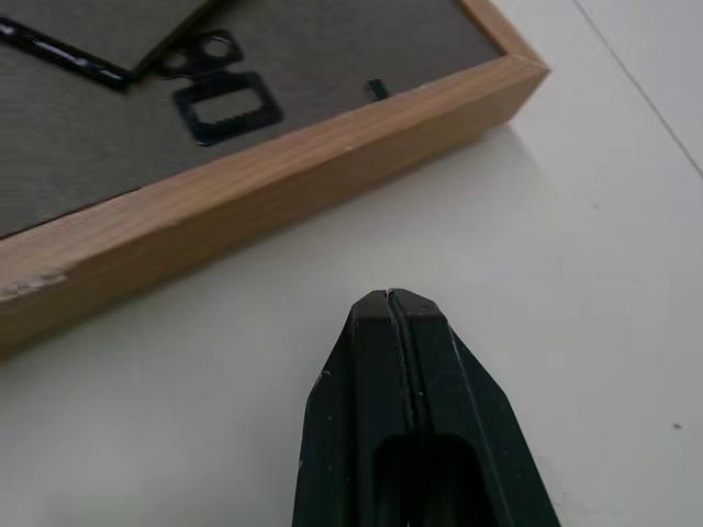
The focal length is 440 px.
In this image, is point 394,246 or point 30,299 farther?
point 394,246

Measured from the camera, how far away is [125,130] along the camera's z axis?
9.8 centimetres

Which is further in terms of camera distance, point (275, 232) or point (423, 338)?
point (275, 232)

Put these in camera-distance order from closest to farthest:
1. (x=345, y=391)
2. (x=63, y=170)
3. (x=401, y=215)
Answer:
(x=345, y=391) < (x=63, y=170) < (x=401, y=215)

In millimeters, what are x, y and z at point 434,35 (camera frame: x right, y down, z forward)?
(27, -70, 132)

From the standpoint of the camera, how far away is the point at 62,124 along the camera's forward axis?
99 millimetres

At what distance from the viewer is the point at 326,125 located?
0.355 feet

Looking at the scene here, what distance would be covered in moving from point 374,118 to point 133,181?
0.197ft

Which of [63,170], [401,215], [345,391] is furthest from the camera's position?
[401,215]

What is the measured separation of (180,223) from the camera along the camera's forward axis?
0.304 ft

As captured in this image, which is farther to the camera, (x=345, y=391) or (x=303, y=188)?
(x=303, y=188)

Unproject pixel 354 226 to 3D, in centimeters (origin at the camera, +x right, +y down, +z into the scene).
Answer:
(0.2, -1.0, 12.5)

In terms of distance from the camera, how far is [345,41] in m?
0.123

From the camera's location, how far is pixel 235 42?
123 mm

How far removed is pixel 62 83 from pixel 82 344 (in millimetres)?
64

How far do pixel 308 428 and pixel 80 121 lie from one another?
0.087 m

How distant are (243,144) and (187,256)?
0.031 metres

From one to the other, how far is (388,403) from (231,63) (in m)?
0.102

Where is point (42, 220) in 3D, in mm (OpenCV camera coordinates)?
(-62, -9, 88)

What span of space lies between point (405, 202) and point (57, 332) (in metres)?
0.098

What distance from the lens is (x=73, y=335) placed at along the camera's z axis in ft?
0.327

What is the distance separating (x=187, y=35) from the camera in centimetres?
12.1

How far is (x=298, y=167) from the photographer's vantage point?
10.1cm
